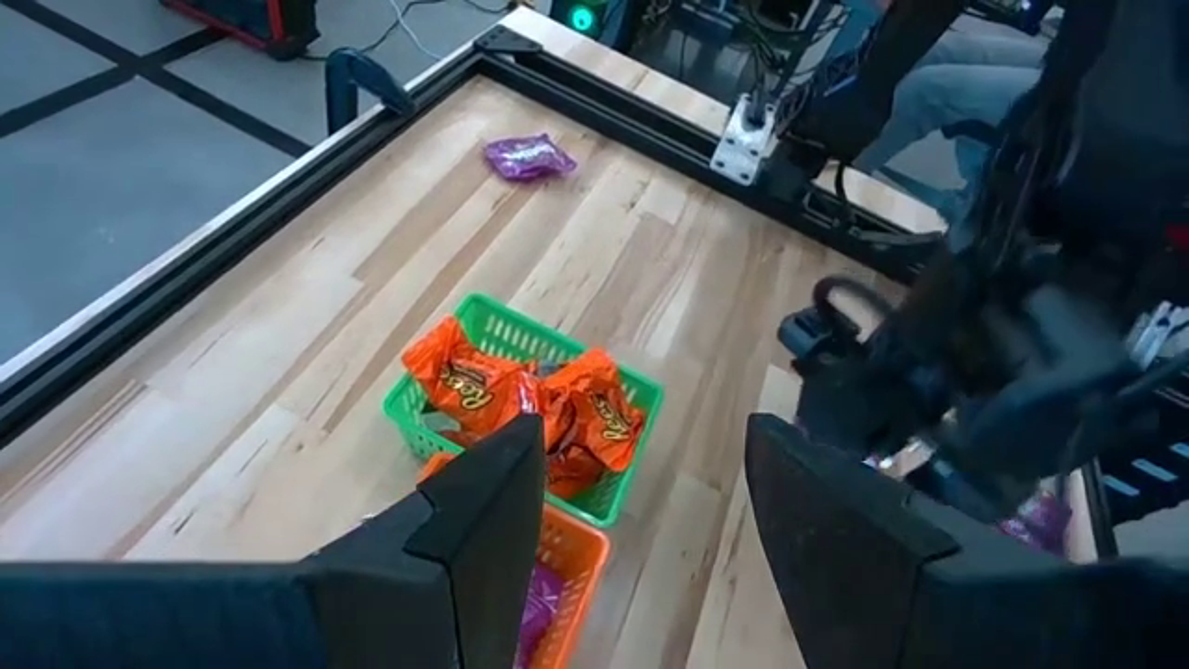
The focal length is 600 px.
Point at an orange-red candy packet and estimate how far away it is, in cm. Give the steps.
Position in the image: (480, 387)
Edges: (442, 412), (497, 356)
Size in the image = sqrt((497 - 442)**2 + (412 - 356)**2) = 78 px
True size ~ 4.9 cm
Depth = focal length * true size / size in the image = 600 * 4.9 / 78 = 37.7 cm
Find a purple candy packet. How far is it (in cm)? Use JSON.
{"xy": [547, 584], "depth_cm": 35.5}
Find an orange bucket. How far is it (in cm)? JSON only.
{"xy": [571, 545], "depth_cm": 34.8}
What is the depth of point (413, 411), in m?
0.365
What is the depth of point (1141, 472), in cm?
69.9
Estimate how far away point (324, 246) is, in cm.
47.7
